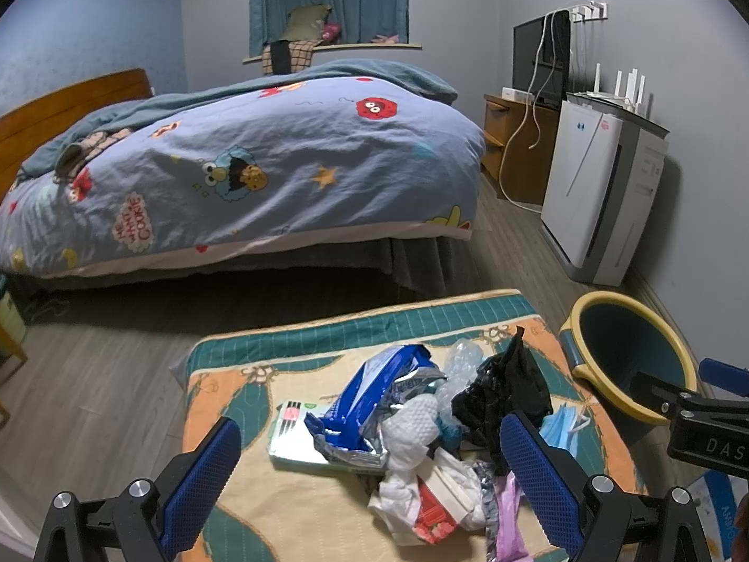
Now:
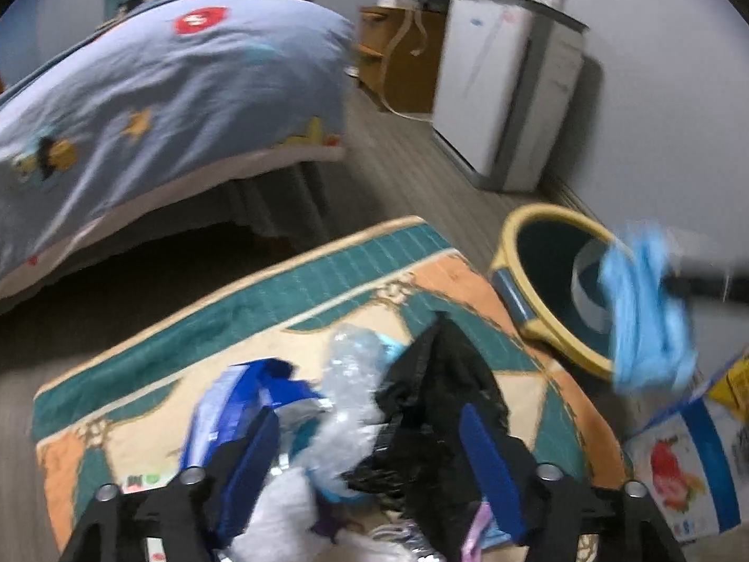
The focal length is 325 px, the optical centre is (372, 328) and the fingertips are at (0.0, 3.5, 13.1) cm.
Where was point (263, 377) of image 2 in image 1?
[415, 352]
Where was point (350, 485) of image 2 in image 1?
[455, 413]
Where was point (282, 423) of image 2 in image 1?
[423, 376]
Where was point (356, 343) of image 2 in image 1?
[469, 352]
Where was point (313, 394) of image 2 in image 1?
[440, 370]
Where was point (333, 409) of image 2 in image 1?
[451, 378]
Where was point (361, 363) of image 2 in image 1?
[471, 360]
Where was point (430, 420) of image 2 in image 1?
[506, 380]
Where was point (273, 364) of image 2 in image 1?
[422, 348]
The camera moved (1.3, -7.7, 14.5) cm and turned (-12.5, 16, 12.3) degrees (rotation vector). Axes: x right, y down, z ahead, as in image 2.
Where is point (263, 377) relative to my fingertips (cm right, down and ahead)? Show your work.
Match in image 1: (415, 352)
Lens distortion: small
Corrected for the turn = (415, 352) rotated by (12.5, -16, -12.3) degrees = (320, 281)
Parallax in y = 281 - 377 = -96 px
Pixels from centre = 281 - 328 = -47 px
Depth = (focal length × move down - pixels from centre × move ahead) / parallax = (325 × (-7.7) - (-47) × 14.5) / (-96) = (-2502.5 - (-681.5)) / (-96) = -1821 / (-96) = 19.0 cm
Right of the camera ≈ -6.7 cm
Down from the camera ≈ 3.0 cm
Offset = (right, down, depth) - fingertips = (-6.7, 3.0, 19.0) - (0.0, 3.5, 13.1) = (-6.7, -0.5, 5.9) cm
If I closed now, would that point be between the fingertips? no
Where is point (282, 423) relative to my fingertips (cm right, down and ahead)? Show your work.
Match in image 1: (423, 376)
Lens distortion: small
Corrected for the turn = (423, 376) rotated by (12.5, -16, -12.3) degrees = (333, 303)
Parallax in y = 303 - 423 = -120 px
Pixels from centre = 303 - 328 = -25 px
Depth = (focal length × move down - pixels from centre × move ahead) / parallax = (325 × (-7.7) - (-25) × 14.5) / (-120) = (-2502.5 - (-362.5)) / (-120) = -2140 / (-120) = 17.8 cm
Right of the camera ≈ -5.2 cm
Down from the camera ≈ 5.5 cm
Offset = (right, down, depth) - fingertips = (-5.2, 5.5, 17.8) - (0.0, 3.5, 13.1) = (-5.2, 2.0, 4.7) cm
If I closed now, would that point be between the fingertips? no
